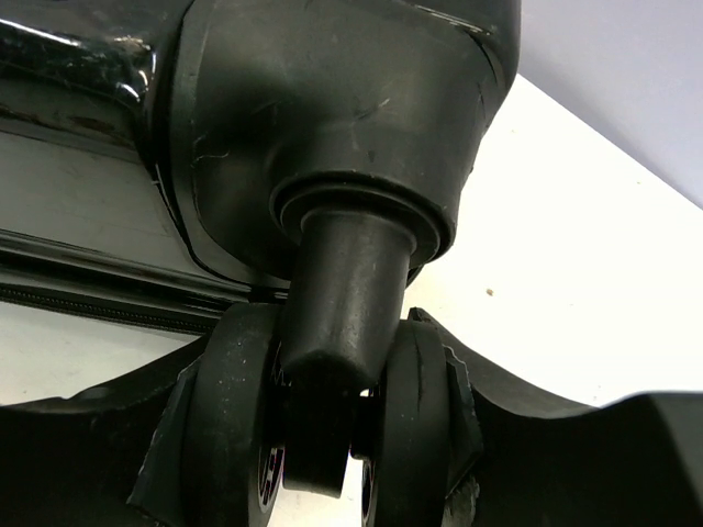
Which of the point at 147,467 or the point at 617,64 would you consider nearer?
the point at 147,467

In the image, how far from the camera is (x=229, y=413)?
79mm

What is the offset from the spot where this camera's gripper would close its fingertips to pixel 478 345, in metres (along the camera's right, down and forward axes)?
(0.101, 0.040, 0.173)

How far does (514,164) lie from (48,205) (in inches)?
14.23

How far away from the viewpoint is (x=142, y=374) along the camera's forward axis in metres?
0.087

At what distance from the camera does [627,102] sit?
388 mm

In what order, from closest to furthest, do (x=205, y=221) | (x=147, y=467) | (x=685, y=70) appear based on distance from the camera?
1. (x=147, y=467)
2. (x=205, y=221)
3. (x=685, y=70)

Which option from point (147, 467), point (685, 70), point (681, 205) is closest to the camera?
point (147, 467)

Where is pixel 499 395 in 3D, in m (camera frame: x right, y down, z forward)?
(0.026, 0.022, 0.075)

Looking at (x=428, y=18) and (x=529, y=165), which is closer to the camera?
(x=428, y=18)

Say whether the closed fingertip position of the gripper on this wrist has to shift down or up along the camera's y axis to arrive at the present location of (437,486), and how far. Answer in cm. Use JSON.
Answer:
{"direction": "down", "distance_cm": 2.2}

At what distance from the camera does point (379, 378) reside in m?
0.083

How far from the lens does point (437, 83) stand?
8.3cm

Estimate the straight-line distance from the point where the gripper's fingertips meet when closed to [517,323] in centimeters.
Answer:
23.1

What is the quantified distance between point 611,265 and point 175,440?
1.285ft

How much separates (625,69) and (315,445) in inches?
16.71

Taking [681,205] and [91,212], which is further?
[681,205]

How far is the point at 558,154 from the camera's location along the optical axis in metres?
0.399

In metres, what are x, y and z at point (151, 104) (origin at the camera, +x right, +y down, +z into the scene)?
(-0.040, -0.033, 0.084)

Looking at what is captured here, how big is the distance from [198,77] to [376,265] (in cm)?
5.1

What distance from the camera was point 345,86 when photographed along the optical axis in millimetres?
82

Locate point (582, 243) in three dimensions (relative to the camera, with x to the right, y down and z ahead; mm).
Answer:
(201, -23, 372)

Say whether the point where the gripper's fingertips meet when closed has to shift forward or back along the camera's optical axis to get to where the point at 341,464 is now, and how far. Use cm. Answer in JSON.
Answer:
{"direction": "back", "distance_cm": 5.5}

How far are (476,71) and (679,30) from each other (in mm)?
356

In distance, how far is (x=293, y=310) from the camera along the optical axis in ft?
0.280

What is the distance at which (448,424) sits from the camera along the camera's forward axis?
0.081 meters

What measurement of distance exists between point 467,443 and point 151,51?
3.64 inches
